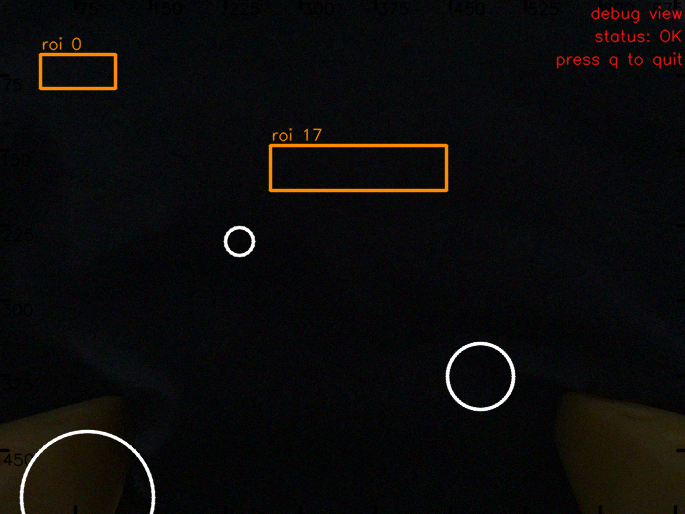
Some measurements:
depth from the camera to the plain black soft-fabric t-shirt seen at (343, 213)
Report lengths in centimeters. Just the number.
10.2
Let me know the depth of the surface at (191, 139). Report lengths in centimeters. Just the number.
10.8
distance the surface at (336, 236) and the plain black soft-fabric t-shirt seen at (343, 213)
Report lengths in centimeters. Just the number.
0.6
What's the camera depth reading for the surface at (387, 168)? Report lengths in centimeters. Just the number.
10.4
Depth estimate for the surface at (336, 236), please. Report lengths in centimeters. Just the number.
10.1
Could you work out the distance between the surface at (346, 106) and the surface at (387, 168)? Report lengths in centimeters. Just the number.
2.0
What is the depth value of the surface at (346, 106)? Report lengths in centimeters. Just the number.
10.8
